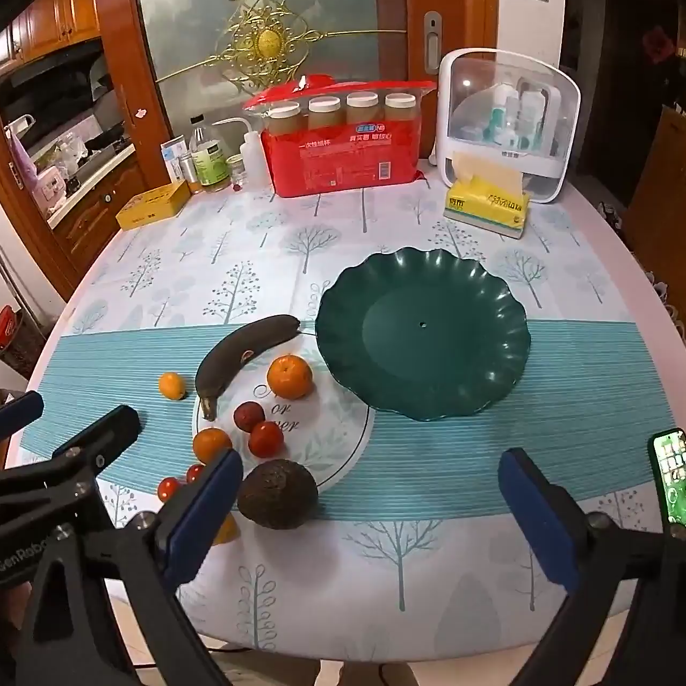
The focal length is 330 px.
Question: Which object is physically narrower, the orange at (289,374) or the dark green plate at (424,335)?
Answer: the orange

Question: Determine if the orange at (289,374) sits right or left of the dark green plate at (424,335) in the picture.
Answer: left

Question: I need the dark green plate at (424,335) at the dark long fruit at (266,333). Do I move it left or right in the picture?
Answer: left

